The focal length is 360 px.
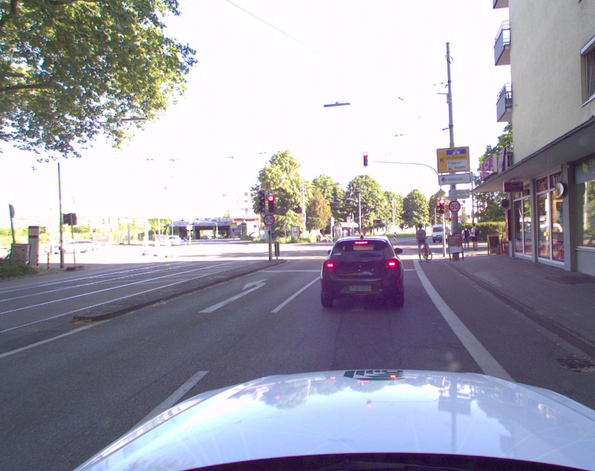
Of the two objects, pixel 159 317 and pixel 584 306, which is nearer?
pixel 584 306

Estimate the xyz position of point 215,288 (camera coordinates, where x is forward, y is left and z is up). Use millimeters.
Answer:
(10856, 2149, -1461)

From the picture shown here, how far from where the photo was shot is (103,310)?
298 inches

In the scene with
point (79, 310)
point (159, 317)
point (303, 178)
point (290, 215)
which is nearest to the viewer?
point (159, 317)

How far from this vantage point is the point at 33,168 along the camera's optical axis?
23.6m

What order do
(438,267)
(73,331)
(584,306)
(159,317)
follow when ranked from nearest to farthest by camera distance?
(584,306)
(73,331)
(159,317)
(438,267)

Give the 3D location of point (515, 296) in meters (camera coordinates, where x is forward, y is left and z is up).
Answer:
(6.79, -4.51, -1.25)

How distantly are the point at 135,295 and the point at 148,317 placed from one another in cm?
287

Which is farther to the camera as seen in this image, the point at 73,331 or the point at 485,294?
the point at 485,294

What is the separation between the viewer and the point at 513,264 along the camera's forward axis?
1175 centimetres

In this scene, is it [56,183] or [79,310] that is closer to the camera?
[79,310]

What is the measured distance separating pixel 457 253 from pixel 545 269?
36.7 ft

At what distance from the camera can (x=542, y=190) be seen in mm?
11397

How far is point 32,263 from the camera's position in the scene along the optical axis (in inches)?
860

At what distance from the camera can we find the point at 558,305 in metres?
5.63

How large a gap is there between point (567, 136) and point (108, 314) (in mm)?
9405

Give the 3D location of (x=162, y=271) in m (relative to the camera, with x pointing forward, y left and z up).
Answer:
(16.84, 5.45, -1.50)

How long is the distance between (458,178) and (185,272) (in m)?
12.7

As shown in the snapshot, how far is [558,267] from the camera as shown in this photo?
10.1 m

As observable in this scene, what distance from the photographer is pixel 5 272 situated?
700 inches

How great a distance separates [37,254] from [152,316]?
15.8m

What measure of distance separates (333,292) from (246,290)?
145 inches

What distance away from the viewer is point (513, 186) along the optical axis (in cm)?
1236
